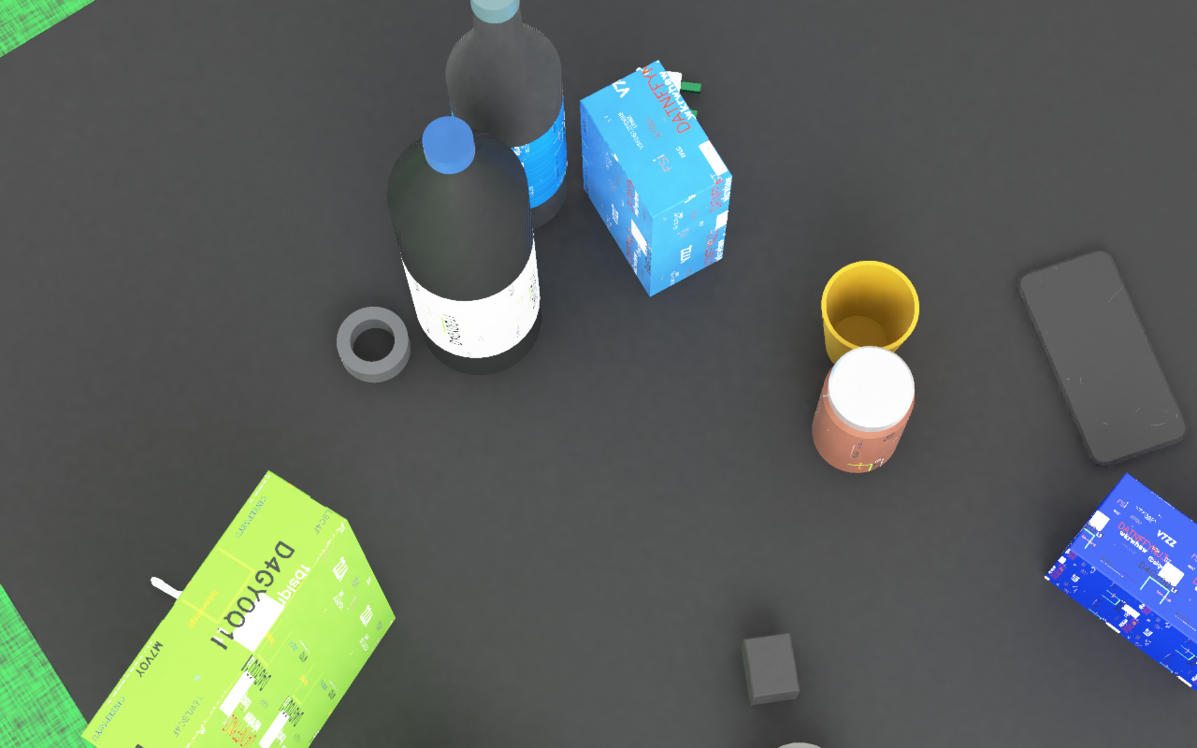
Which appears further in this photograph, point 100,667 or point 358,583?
point 100,667

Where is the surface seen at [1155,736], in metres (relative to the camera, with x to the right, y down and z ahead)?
(0.377, 0.245, 1.456)

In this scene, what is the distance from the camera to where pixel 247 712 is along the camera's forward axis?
1.256m

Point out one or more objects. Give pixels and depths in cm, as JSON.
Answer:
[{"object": "cup", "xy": [868, 309], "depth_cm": 153.6}, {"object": "box", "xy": [655, 177], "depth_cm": 142.2}]

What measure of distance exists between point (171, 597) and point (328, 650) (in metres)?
0.186

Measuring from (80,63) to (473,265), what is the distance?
455 millimetres

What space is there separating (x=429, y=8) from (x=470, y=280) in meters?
0.352

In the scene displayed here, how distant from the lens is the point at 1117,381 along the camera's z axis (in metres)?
1.526

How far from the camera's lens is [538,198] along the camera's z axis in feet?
5.007

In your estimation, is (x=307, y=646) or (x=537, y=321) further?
(x=537, y=321)

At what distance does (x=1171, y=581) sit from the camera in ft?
4.594

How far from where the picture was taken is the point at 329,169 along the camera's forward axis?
5.221 ft

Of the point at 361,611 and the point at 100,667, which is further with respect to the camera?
the point at 100,667

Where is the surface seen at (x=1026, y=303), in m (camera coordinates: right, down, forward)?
(0.307, -0.051, 1.545)

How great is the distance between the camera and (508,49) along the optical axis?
134.6cm

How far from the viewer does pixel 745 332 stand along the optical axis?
1.549 metres

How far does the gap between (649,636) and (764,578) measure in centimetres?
9.0

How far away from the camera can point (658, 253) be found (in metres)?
1.483
